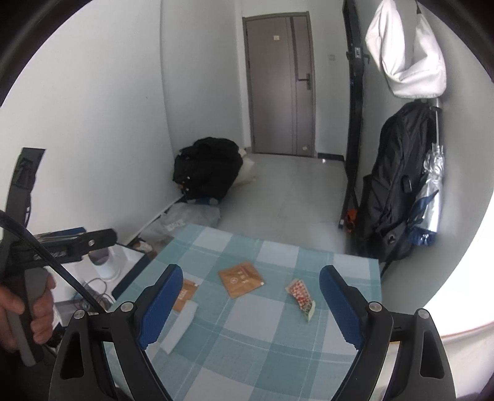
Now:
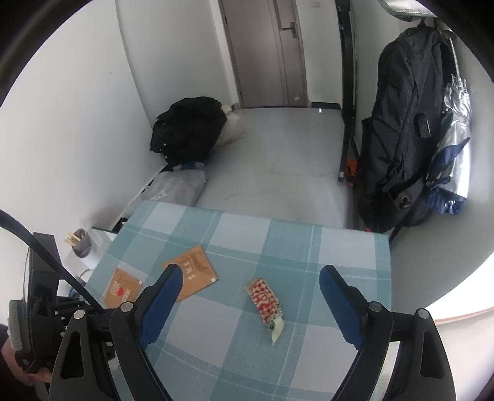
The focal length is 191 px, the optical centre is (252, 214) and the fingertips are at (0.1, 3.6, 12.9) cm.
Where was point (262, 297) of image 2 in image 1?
[299, 293]
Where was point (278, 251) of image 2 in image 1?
[305, 266]
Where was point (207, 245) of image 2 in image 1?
[254, 261]
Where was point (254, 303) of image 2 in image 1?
[294, 296]
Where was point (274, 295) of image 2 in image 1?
[307, 291]
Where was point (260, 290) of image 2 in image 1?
[298, 288]
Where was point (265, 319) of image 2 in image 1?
[302, 306]
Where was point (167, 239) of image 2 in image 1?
[219, 254]
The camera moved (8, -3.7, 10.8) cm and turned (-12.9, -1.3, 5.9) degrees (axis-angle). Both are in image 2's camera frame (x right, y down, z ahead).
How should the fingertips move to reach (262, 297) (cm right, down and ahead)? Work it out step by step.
Same point in image 1: (299, 293)
Lens distortion: small
With the camera's turn undone = (299, 293) rotated by (12.9, 1.3, -5.9) degrees = (306, 242)
Disparity in y = 242 − 297 = -55 px
Pixels from centre = 242 − 214 = 28 px
Depth = (focal length × move down − pixels from centre × move ahead) / disparity = (191 × (-3.7) − 28 × 10.8) / (-55) = (-706.7 − 302.4) / (-55) = -1009.1 / (-55) = 18.3 cm
Right of the camera ≈ 1.1 cm
Down from the camera ≈ 8.6 cm
From the fingertips = (right, down, depth) − fingertips = (1.1, 8.6, 18.3) − (0.1, 3.6, 12.9) = (1.0, 5.0, 5.4) cm
If I closed now, would that point be between the fingertips? no
